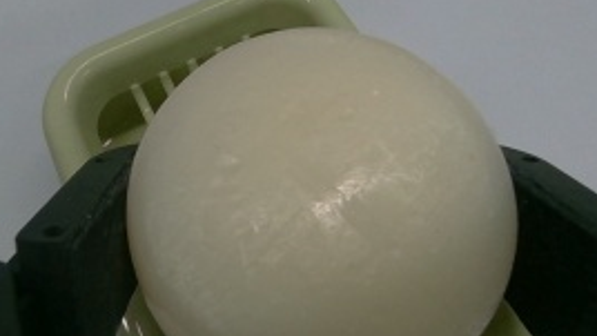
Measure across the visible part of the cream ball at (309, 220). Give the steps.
Physical size ≈ 6.1 cm
Endpoints: (128, 220), (515, 220)
Size in pixels = 515 - 128 = 387 px
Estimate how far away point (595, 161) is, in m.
0.149
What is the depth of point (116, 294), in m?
0.078
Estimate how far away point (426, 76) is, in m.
0.080
